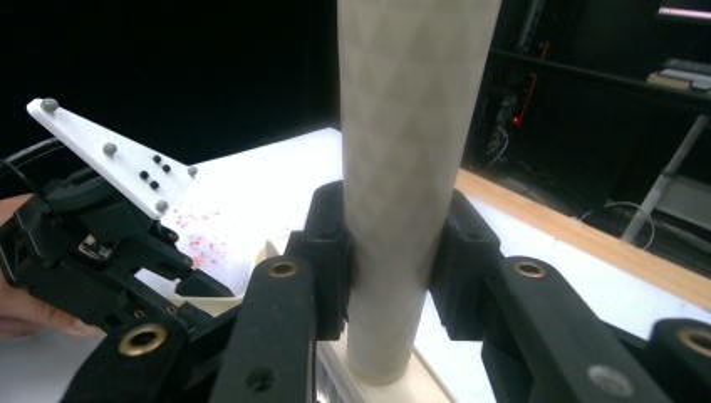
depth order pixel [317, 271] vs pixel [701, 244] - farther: pixel [701, 244]
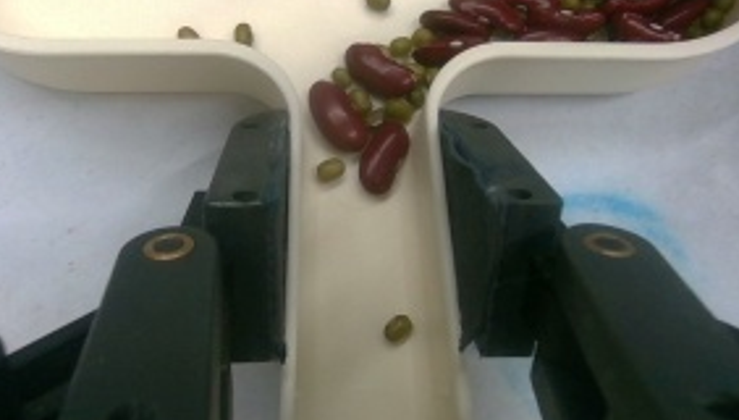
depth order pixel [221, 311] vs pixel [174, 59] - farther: pixel [174, 59]
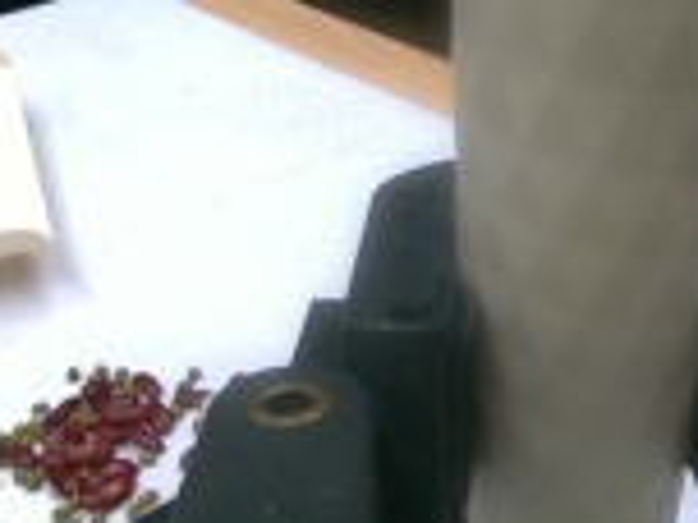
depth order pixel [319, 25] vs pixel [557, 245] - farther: pixel [319, 25]
